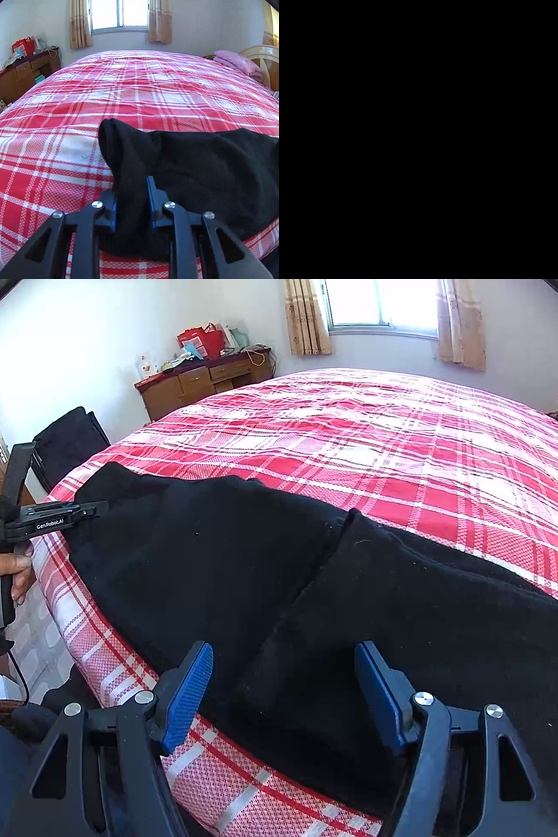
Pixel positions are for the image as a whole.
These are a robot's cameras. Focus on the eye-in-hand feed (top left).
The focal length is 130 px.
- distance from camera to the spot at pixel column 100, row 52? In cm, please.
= 107.4
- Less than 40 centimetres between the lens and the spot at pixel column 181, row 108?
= yes
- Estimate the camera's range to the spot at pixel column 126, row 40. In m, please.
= 1.713
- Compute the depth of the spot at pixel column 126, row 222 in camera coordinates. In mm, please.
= 85
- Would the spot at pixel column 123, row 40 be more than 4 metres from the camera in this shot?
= no
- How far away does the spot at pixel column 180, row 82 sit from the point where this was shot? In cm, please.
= 36.1
